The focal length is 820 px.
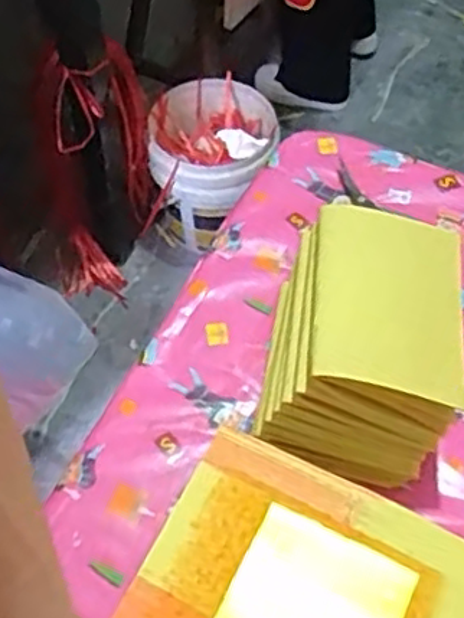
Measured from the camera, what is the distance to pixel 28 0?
1806 mm

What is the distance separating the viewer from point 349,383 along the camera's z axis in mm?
546

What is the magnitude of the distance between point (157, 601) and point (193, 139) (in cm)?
121.4

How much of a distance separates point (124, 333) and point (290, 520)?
1.09m

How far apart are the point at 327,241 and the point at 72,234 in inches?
44.28

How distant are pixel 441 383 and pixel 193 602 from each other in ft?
0.69

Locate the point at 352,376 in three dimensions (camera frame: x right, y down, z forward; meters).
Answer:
(0.079, 0.044, 0.542)

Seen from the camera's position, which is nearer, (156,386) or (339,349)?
(339,349)

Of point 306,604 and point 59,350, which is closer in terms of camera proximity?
point 306,604

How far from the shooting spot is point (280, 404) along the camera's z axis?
573 mm

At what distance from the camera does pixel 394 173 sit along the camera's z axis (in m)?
0.80

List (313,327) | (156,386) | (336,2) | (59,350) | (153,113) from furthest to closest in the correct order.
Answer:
(336,2)
(153,113)
(59,350)
(156,386)
(313,327)

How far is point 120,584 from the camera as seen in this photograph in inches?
23.12

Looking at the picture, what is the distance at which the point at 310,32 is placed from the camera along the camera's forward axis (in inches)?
72.49

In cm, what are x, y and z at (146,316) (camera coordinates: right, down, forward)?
(-16.7, 1.3, 160.8)

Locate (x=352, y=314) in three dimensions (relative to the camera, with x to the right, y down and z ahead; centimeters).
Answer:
(8.4, 0.4, 57.4)

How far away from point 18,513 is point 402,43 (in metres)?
1.80

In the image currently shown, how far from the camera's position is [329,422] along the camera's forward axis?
0.58 m

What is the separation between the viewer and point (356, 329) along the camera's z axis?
22.26 inches

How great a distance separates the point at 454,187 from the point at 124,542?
441 mm

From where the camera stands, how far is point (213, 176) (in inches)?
57.99

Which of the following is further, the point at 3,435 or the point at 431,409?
the point at 431,409

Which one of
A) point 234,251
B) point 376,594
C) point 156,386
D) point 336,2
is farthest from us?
point 336,2
